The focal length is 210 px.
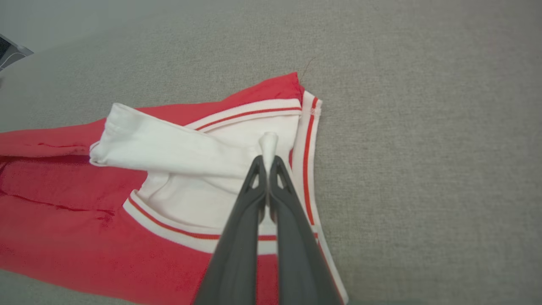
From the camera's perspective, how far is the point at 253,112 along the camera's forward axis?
6.74 inches

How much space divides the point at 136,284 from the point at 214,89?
18.3 cm

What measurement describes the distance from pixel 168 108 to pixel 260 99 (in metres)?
0.10

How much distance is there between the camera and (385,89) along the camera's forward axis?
0.17m

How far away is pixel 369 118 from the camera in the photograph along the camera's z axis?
166 millimetres

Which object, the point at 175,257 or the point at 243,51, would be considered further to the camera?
the point at 243,51

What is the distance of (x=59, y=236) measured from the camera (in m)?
0.18

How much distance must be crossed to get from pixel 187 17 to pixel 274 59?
193 millimetres

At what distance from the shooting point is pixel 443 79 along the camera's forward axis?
168 mm

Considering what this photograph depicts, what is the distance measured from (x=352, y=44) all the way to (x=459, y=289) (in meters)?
0.21

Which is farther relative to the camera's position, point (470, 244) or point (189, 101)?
point (189, 101)

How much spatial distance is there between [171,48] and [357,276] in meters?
0.32

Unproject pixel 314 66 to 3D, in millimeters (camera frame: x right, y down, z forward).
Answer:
(43, -80, 199)

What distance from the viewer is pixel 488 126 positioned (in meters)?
0.15

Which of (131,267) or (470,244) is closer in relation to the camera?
(470,244)

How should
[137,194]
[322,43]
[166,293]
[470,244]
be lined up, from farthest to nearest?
1. [322,43]
2. [137,194]
3. [166,293]
4. [470,244]

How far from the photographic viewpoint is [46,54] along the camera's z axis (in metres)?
0.40

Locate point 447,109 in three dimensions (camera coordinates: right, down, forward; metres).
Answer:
(0.138, -0.032, 0.157)

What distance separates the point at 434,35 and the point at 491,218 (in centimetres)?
16.5

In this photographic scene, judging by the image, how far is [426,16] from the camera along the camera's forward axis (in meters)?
0.20

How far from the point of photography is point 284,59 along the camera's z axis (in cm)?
21.1

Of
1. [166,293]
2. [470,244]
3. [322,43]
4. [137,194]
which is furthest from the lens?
[322,43]

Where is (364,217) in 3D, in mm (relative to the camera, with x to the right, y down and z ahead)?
(65, 47, 141)
